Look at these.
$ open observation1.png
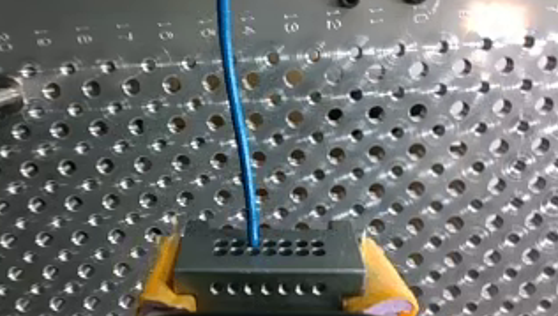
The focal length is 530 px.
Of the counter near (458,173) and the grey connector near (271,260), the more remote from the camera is the counter.
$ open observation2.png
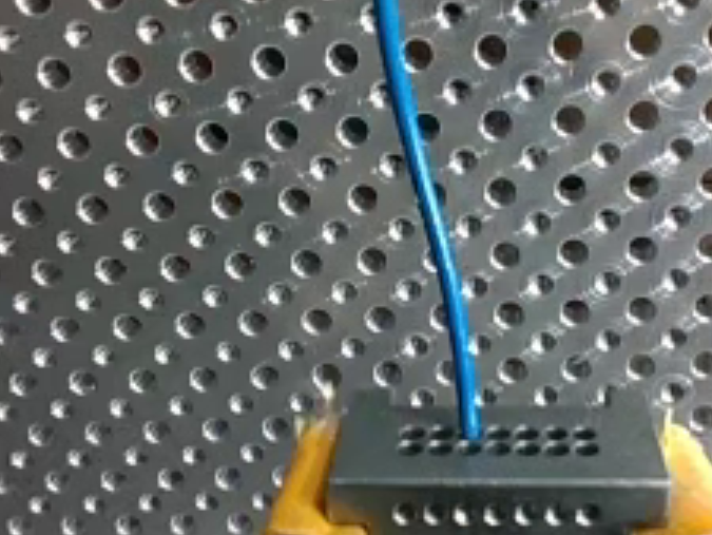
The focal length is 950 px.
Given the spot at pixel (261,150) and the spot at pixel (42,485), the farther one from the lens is the spot at pixel (42,485).
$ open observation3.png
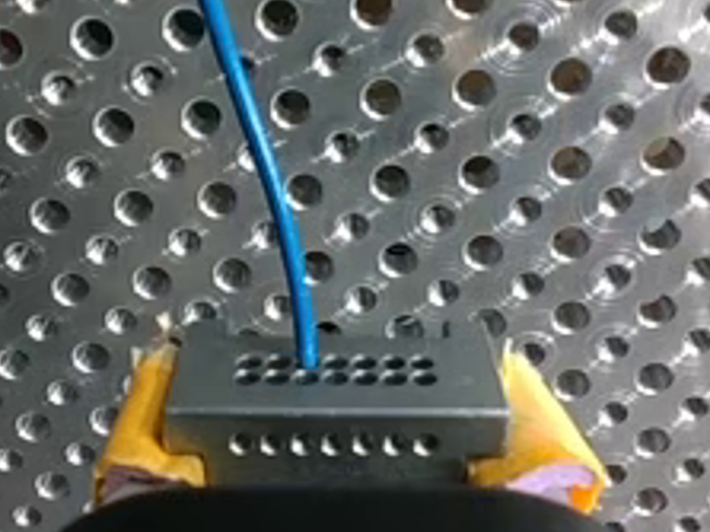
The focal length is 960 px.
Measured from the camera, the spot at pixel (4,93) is 209 millimeters away.
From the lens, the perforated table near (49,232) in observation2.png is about 302 millimeters away.
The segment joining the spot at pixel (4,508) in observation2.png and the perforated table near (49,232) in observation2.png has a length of 115 millimeters.
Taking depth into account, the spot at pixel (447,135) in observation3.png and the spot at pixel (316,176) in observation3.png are 31 millimeters apart.
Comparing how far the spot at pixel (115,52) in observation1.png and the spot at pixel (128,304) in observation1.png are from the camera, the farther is the spot at pixel (128,304) in observation1.png.
